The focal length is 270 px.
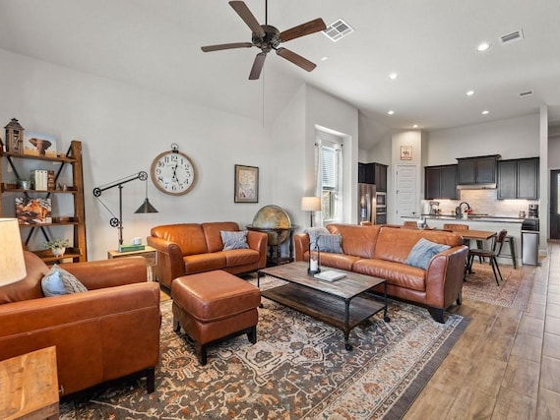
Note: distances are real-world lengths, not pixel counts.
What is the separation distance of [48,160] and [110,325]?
10.0 feet

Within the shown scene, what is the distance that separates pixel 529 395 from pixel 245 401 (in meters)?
1.92

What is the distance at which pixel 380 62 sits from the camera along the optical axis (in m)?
4.61

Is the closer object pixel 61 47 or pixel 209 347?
pixel 209 347

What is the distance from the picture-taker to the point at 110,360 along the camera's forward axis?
1.70m

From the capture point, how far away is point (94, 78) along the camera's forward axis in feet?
13.2

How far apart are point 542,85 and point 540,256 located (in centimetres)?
382

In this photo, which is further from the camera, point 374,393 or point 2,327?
point 374,393

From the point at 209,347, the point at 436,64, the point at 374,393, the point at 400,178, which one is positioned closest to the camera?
the point at 374,393

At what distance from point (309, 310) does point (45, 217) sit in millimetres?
3477

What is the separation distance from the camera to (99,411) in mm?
1698

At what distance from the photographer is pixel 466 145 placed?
27.3 ft

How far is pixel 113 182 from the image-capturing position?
4.19 meters

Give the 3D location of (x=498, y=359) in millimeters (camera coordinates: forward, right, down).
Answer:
(2244, 1813, 1240)

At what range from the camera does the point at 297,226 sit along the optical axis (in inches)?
224

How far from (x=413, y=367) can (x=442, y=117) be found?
745cm

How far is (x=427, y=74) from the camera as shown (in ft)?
16.4

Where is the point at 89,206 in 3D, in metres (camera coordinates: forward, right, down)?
(4.00, -2.80, -0.06)

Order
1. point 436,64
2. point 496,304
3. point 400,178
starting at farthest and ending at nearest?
point 400,178, point 436,64, point 496,304

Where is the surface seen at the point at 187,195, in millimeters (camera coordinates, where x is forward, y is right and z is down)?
(5006, -1699, -273)

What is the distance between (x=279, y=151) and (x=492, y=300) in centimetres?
455

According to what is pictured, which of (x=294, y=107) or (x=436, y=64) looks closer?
(x=436, y=64)

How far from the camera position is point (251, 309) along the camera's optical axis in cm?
244
